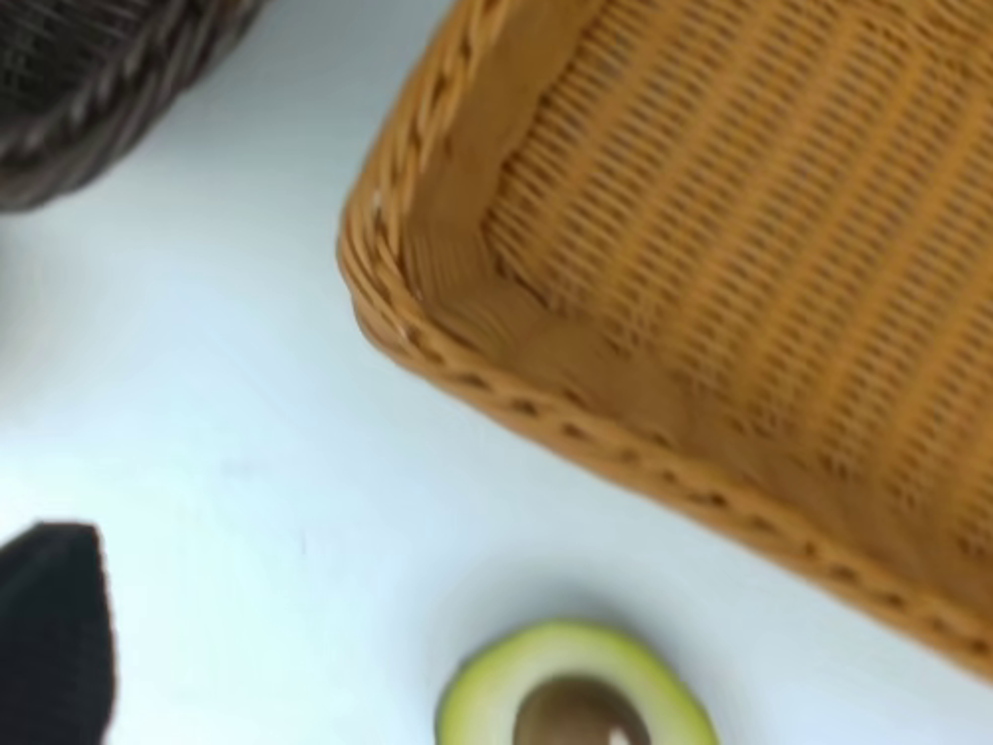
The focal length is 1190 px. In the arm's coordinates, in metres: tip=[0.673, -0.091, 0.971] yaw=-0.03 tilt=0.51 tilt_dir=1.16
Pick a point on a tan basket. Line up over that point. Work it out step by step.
Tan basket: pixel (511, 368)
Going straight down, the gripper lands at: (401, 445)
Error right in the image ~ 0.019 m
Error up in the image ~ 0.022 m
Image right, in the arm's axes = (cos(yaw), sin(yaw)) = (cos(-0.03), sin(-0.03)) = (1.000, -0.030)
Image up, in the arm's axes = (-sin(yaw), cos(yaw)) = (0.030, 1.000)
Move = error right * image right + error up * image up = 0.019 * (1.000, -0.030) + 0.022 * (0.030, 1.000) = (0.020, 0.021) m
New position = tip + move = (0.673, -0.091) + (0.020, 0.021) = (0.693, -0.070) m
Length of the move = sqrt(0.020**2 + 0.021**2) = 0.029 m
Lined up to begin with (within 0.02 m)? 0.029 >= 0.02, so no
